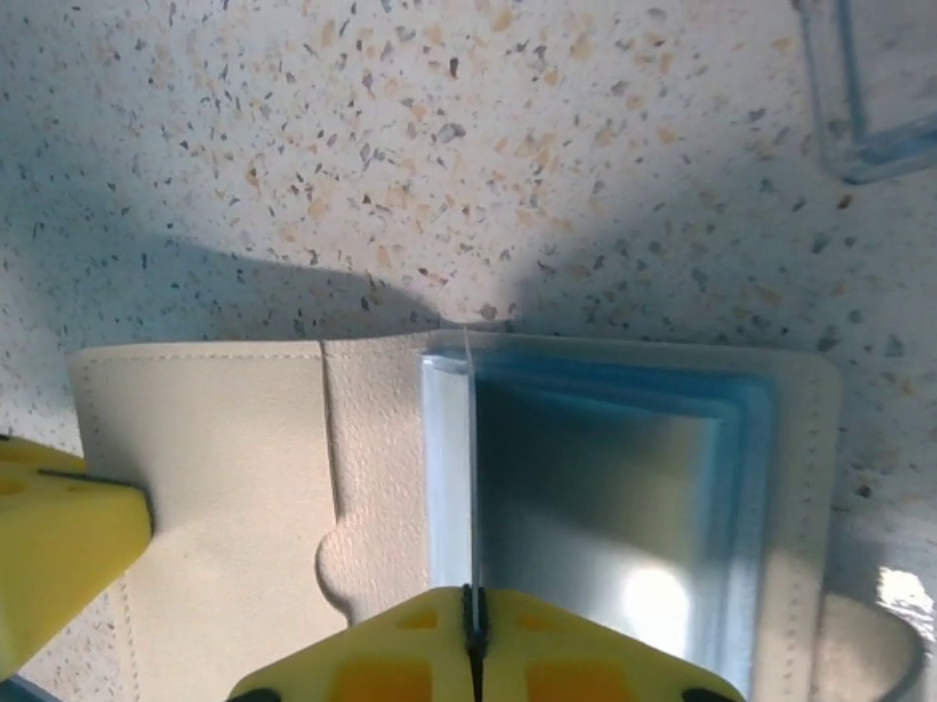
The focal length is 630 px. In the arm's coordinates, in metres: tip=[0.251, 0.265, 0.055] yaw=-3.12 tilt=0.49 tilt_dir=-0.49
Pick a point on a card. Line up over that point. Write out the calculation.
Card: at (469, 480)
Spot straight below the gripper: (546, 536)
Offset right in the picture ≈ -0.016 m
Offset up in the picture ≈ 0.009 m
Picture right, in the arm's axes = (cos(yaw), sin(yaw)) = (cos(-3.12), sin(-3.12)) = (-1.000, -0.022)
Picture up, in the arm's axes = (-sin(yaw), cos(yaw)) = (0.022, -1.000)
Move = offset right × picture right + offset up × picture up = -0.016 × (-1.000, -0.022) + 0.009 × (0.022, -1.000) = (0.016, -0.009) m
Goal = tip + move = (0.251, 0.265) + (0.016, -0.009) = (0.267, 0.256) m
Distance to move = √(0.016² + (-0.009)²) = 0.018 m
Lined up already (within 0.02 m)? 0.018 < 0.02, so yes
